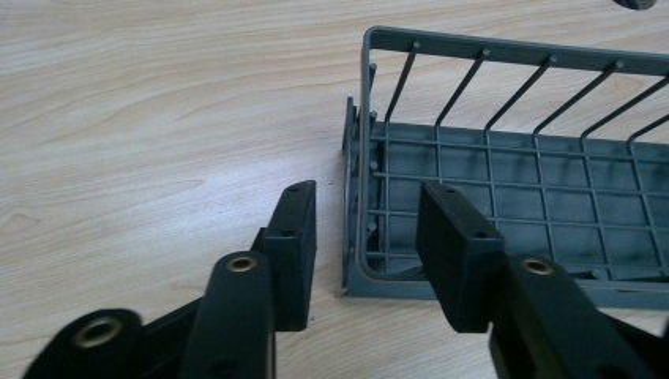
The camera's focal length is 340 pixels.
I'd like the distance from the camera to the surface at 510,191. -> The surface at 510,191 lies at roughly 20.8 cm from the camera.
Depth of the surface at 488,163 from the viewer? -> From the viewpoint of this photo, the surface at 488,163 is 21.2 cm away.
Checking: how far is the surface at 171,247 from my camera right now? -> The surface at 171,247 lies at roughly 19.5 cm from the camera.
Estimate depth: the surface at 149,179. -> The surface at 149,179 is at a depth of 20.6 cm.
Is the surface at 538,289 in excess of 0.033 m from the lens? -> yes
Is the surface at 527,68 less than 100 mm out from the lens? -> no
